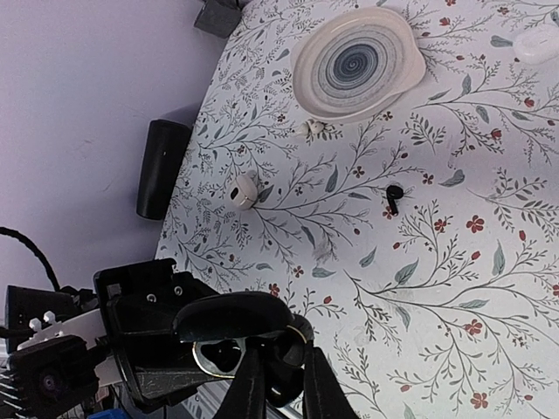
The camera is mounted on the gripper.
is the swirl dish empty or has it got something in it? It looks empty, with just the spiral pattern showing.
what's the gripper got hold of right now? There's a dark, glossy rounded object at the jaws, but it's hard to tell whether it's held or part of the gripper.
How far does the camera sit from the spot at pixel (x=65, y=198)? Somewhere near 20.2 inches.
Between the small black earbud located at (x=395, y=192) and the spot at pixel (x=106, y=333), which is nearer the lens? The spot at pixel (x=106, y=333).
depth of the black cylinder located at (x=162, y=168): It's about 23.1 inches away.
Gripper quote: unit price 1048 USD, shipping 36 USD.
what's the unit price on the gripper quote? 1048 USD
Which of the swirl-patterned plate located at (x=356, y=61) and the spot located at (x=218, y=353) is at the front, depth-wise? It looks like the spot located at (x=218, y=353) is nearer.
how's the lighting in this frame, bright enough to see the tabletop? Yes, the light is a bit dim and soft, but the tabletop shows clearly.
